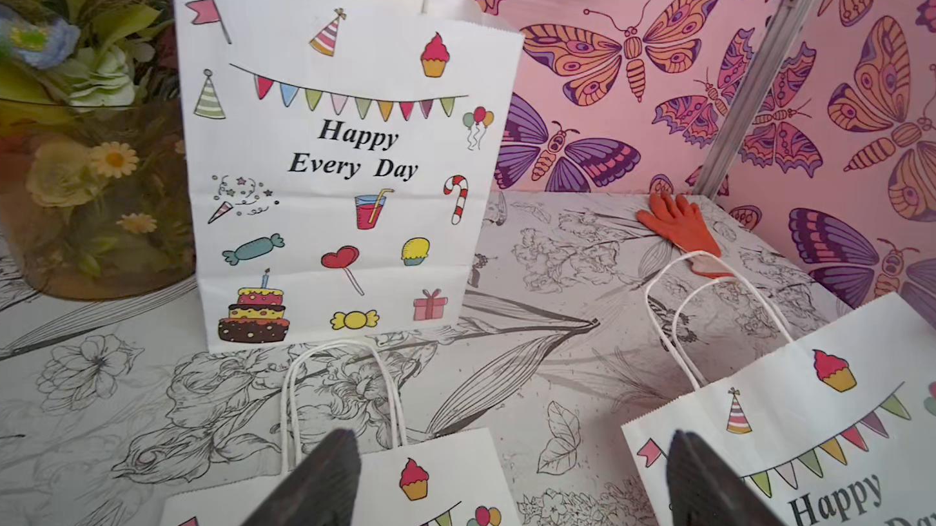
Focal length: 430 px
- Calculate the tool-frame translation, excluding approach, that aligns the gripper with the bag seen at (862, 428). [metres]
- right by 0.215 metres; down by 0.147 metres
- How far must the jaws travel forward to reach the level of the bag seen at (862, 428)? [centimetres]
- roughly 12.0 centimetres
